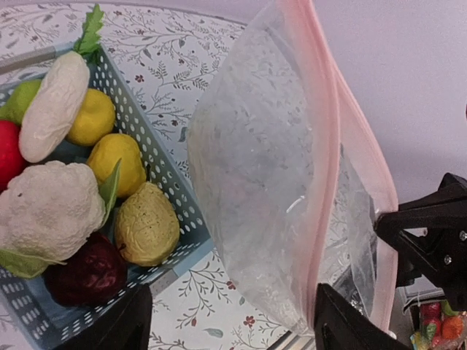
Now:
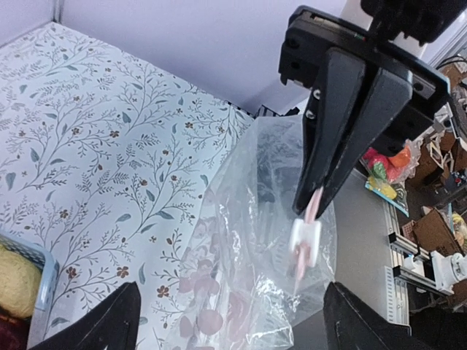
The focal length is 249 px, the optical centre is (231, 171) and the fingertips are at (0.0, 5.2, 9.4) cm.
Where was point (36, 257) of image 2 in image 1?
[184, 223]
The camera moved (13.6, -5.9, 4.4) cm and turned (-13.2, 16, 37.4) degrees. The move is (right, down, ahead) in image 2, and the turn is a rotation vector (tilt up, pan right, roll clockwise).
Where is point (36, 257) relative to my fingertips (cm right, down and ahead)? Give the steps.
Same point in image 1: (184, 223)
Lens distortion: too large to triangulate
Depth: about 21.6 cm
Right of the camera: about -22.6 cm
Down from the camera: about 10.0 cm
From the fingertips = (right, down, depth) - fingertips = (-22.6, 10.0, 21.6) - (0.0, 5.2, 9.4) = (-22.6, 4.8, 12.2) cm
If I closed now, would that point be between the fingertips? no
